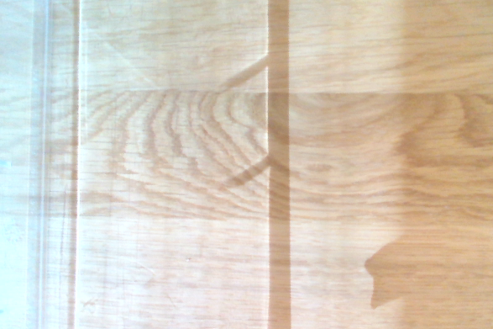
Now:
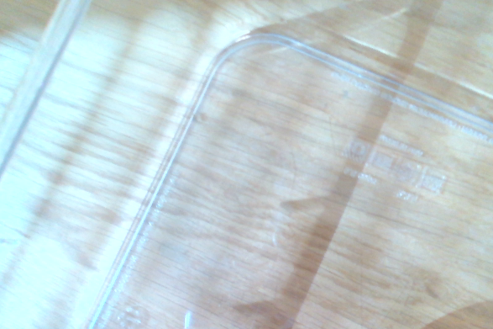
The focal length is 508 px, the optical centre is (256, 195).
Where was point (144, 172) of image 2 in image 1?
out of view
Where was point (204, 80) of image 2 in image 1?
out of view
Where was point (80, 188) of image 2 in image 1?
out of view
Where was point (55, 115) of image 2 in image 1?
out of view
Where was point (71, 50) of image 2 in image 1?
out of view
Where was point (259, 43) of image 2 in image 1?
out of view
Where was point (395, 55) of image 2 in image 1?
out of view
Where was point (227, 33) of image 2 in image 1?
out of view
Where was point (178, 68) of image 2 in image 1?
out of view
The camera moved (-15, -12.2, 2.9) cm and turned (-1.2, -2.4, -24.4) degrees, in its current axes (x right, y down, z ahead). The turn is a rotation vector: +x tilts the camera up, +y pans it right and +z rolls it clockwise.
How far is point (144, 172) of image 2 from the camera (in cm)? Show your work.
Match in image 1: out of view, so can't triangulate
Estimated depth ≈ 37.2 cm
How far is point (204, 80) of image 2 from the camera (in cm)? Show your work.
Match in image 1: out of view, so can't triangulate
Estimated depth ≈ 37.4 cm
